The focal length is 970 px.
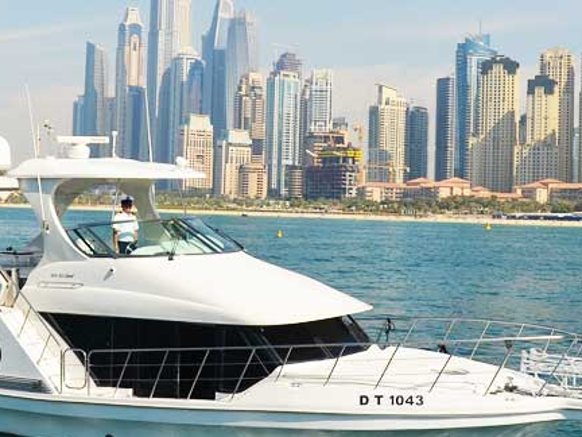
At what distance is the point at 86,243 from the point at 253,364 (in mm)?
2980

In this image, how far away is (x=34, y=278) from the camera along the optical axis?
12.9 m

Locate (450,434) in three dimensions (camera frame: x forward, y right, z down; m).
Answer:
(10.84, 1.73, 2.35)

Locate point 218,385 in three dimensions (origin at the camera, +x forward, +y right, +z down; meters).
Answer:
(11.76, -0.87, 1.99)

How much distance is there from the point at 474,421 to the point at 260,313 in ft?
8.90

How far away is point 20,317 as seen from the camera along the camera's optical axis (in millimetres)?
12792

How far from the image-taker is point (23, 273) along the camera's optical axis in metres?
13.8

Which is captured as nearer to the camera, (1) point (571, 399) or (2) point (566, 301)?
(1) point (571, 399)

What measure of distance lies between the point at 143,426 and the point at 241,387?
129 centimetres

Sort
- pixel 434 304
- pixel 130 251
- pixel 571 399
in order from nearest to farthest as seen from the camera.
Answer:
pixel 571 399 → pixel 130 251 → pixel 434 304

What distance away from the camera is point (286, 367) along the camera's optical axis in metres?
11.6

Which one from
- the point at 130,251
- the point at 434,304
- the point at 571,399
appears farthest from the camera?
the point at 434,304

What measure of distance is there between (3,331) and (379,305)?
19341 mm

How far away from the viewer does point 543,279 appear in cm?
4626

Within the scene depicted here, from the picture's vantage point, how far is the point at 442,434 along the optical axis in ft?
35.5

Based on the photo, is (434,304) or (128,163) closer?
(128,163)

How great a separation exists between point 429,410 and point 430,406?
67 mm

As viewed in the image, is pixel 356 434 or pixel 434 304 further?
pixel 434 304

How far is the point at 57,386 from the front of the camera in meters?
12.2

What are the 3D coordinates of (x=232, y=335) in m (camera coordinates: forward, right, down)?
(11.78, -0.71, 1.40)

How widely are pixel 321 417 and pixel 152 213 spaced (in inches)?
189

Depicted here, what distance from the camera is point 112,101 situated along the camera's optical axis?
240ft

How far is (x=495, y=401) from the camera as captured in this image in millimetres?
10789
